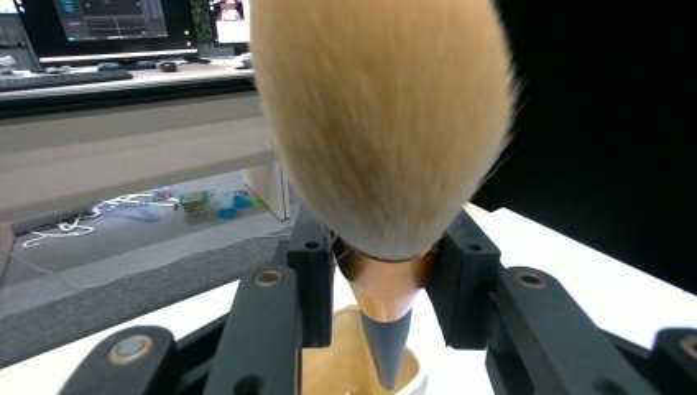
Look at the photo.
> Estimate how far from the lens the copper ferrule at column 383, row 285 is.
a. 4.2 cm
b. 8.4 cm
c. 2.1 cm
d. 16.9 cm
b. 8.4 cm
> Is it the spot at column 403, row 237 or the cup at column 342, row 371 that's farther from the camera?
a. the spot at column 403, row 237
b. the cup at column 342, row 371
b. the cup at column 342, row 371
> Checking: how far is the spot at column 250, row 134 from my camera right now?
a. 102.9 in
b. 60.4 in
b. 60.4 in
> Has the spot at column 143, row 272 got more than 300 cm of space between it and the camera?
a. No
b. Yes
a. No
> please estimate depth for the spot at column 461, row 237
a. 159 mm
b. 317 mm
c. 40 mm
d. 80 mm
d. 80 mm
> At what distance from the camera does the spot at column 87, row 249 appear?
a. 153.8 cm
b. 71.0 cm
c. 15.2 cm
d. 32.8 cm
a. 153.8 cm
